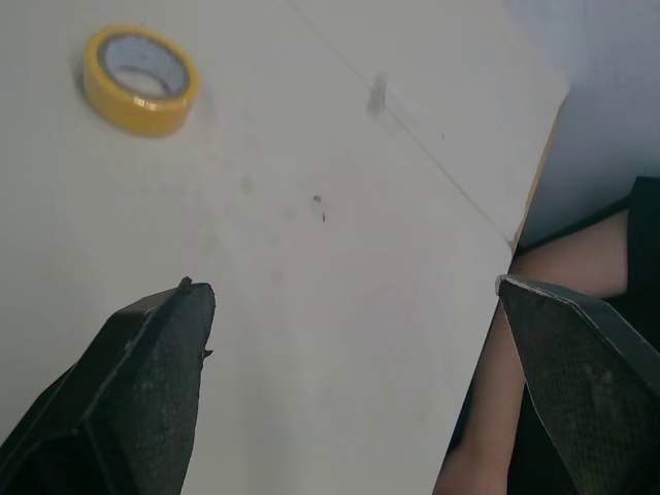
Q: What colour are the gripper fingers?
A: The gripper fingers are black.
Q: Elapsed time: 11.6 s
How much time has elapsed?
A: 11.6 s
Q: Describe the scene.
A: A pale tabletop with a few marks and a thin line across it is seen from above, with a roll of yellow tape near the top left. Two dark gripper fingers reach in from the lower corners. Part of a person's bare limb and some dark fabric are visible beyond the table's edge on the right.
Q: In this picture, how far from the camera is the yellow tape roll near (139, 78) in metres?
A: 0.192m
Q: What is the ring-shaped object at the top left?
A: It is a roll of tape.
